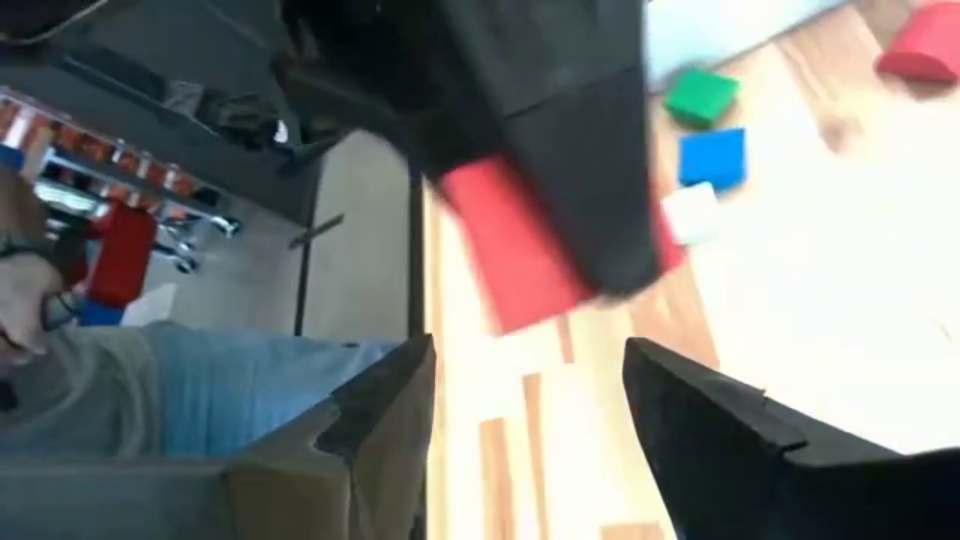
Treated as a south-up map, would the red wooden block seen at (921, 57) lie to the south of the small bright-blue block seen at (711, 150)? yes
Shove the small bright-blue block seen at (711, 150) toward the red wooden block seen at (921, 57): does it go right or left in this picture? right
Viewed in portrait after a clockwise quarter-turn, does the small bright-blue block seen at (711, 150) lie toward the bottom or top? bottom
